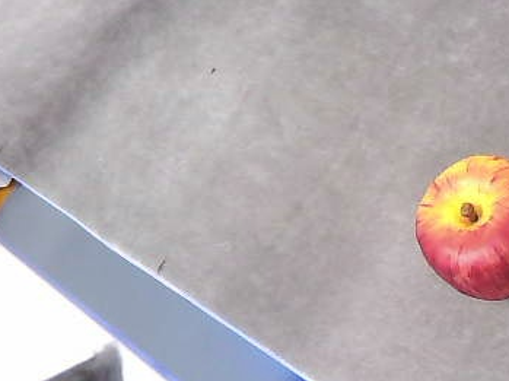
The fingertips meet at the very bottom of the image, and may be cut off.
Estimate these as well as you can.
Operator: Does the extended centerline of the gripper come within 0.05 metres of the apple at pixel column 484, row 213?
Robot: no
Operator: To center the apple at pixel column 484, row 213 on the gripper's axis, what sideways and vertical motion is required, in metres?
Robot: 0.065 metres to the right / 0.032 metres down
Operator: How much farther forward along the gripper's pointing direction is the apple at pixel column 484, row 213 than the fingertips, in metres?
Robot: ~0.189 metres
